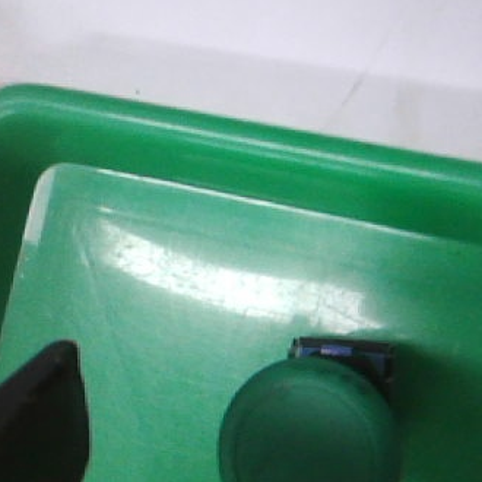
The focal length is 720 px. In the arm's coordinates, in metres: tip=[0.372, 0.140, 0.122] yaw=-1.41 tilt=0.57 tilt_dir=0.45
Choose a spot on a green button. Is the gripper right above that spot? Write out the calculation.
Green button: pixel (310, 441)
Where the gripper would land: (336, 373)
Gap right in the picture ≈ -0.006 m
Gap up in the picture ≈ -0.013 m
Picture right, in the arm's axes = (cos(yaw), sin(yaw)) = (cos(-1.41), sin(-1.41)) = (0.160, -0.987)
Picture up, in the arm's axes = (-sin(yaw), cos(yaw)) = (0.987, 0.160)
Move = gap right × picture right + gap up × picture up = -0.006 × (0.160, -0.987) + (-0.013) × (0.987, 0.160) = (-0.014, 0.004) m
Goal = tip + move = (0.372, 0.140) + (-0.014, 0.004) = (0.358, 0.144) m
Distance to move = √((-0.014)² + 0.004²) = 0.015 m
Lined up (within 0.02 m)? 0.015 < 0.02, so yes
